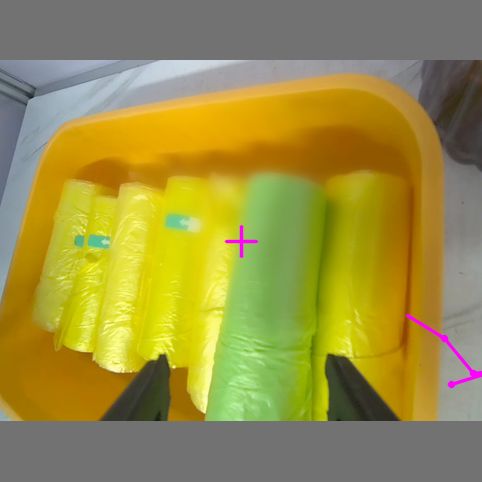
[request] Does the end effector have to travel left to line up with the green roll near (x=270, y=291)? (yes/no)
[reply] no
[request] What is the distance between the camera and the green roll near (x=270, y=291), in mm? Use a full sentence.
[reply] Seen from the camera, the green roll near (x=270, y=291) lies at a depth of 143 millimetres.
